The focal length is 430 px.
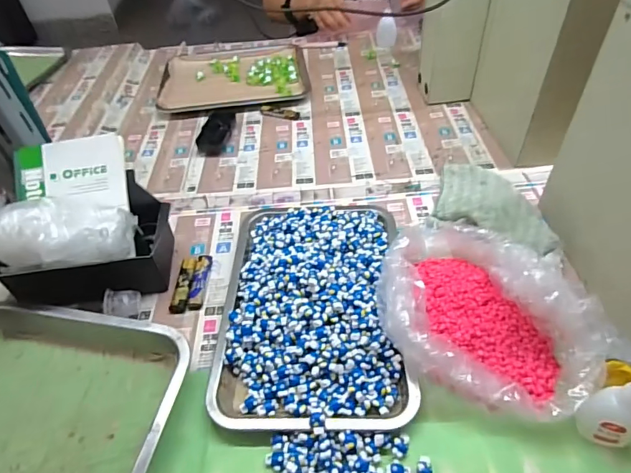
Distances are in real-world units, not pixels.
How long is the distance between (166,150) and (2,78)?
28.5 cm

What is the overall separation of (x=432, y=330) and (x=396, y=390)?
0.077m

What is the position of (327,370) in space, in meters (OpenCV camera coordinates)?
(0.012, 0.138, 0.441)

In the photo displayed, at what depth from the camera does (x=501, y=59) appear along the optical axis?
77.3cm

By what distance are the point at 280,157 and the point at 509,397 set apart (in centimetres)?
51.4

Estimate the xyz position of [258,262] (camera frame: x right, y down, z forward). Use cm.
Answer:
(-7.3, 3.3, 54.2)

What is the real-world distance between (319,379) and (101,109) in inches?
29.90

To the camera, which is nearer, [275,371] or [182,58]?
[275,371]

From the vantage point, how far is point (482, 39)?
2.470ft

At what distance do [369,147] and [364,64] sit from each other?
32.4cm

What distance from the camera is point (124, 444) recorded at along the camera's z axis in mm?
433

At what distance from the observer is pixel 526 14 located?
2.336 ft

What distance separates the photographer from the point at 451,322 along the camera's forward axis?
1.512ft

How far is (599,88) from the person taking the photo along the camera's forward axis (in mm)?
472

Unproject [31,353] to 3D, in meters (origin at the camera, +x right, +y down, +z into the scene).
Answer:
(-0.330, 0.136, 0.492)

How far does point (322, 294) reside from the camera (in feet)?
1.580

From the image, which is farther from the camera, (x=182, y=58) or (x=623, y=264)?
(x=182, y=58)

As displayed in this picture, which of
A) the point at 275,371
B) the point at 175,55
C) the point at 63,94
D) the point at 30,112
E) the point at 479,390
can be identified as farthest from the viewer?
the point at 175,55

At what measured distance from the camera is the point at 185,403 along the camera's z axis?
1.430 ft

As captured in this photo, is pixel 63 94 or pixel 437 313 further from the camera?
pixel 63 94

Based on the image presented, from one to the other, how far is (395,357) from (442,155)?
0.400m

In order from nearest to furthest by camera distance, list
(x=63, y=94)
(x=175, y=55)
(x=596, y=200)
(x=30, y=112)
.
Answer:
(x=596, y=200) < (x=30, y=112) < (x=63, y=94) < (x=175, y=55)

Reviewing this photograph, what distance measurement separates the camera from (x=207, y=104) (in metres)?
0.886
